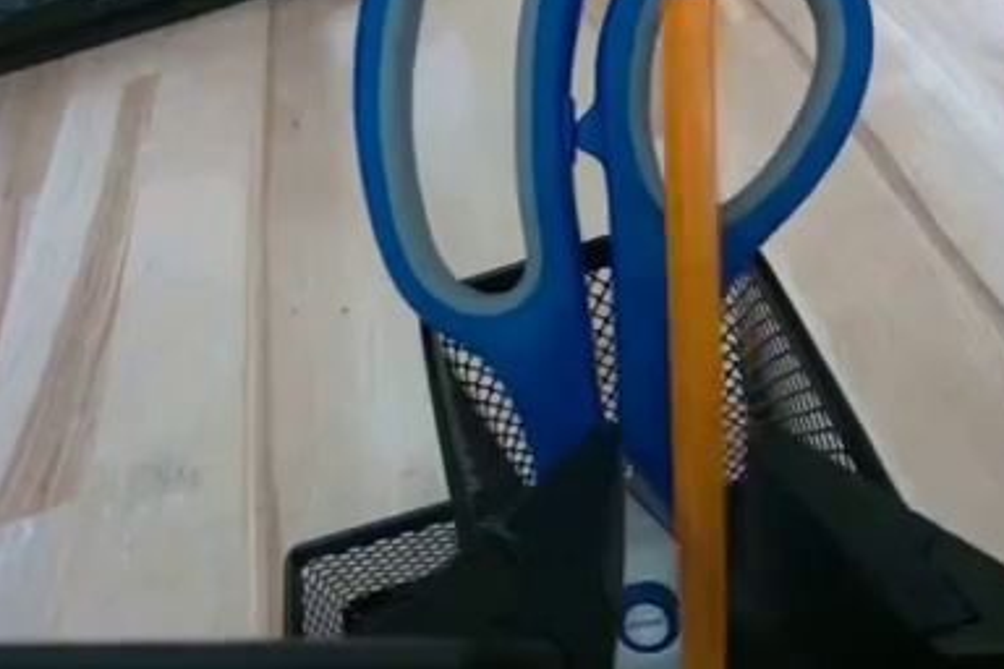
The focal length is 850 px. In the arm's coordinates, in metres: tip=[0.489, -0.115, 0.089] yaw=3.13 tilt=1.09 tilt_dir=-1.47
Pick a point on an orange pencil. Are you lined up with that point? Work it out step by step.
Orange pencil: at (694, 252)
Spot straight below the gripper: (698, 464)
Gap right in the image: about 0.004 m
Gap up in the image: about 0.014 m
Image right, in the arm's axes = (cos(yaw), sin(yaw)) = (cos(3.13), sin(3.13)) = (-1.000, 0.012)
Image up, in the arm's axes = (-sin(yaw), cos(yaw)) = (-0.012, -1.000)
Move = gap right * image right + gap up * image up = 0.004 * (-1.000, 0.012) + 0.014 * (-0.012, -1.000) = (-0.004, -0.014) m
New position = tip + move = (0.489, -0.115) + (-0.004, -0.014) = (0.485, -0.129) m
Distance to move = sqrt((-0.004)^2 + (-0.014)^2) = 0.015 m
Lined up (within 0.02 m)? 0.015 < 0.02, so yes
